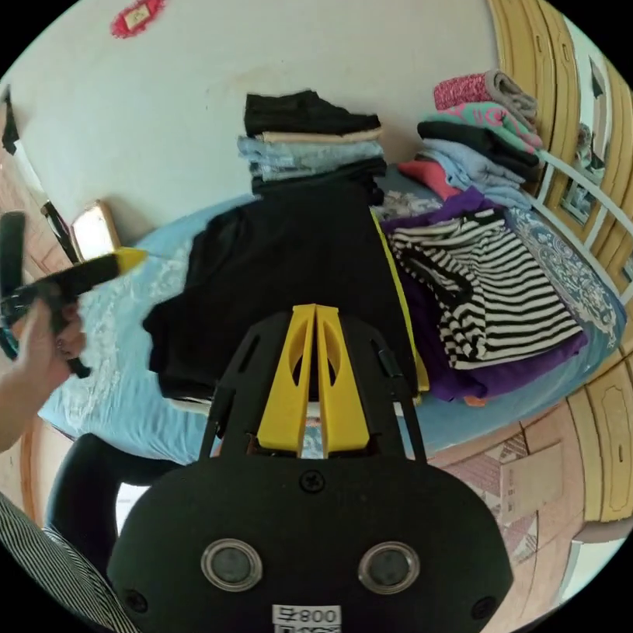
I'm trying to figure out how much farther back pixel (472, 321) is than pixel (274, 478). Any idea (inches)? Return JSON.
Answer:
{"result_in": 9.8}
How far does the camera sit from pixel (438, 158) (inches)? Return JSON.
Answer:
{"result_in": 24.8}
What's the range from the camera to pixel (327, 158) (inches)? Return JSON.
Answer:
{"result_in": 19.9}
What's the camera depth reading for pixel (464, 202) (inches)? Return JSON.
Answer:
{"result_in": 18.6}
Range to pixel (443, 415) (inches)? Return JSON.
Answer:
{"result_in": 12.8}
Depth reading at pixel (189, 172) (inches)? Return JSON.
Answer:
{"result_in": 32.4}
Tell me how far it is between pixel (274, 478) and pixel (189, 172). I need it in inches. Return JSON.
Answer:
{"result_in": 48.6}
